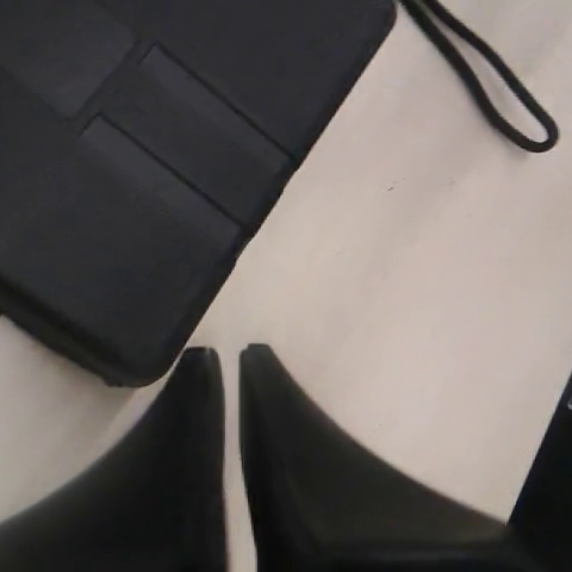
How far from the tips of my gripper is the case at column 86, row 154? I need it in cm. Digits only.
12.6
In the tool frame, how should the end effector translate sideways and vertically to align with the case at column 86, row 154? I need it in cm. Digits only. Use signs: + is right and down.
(-5.2, -3.3)
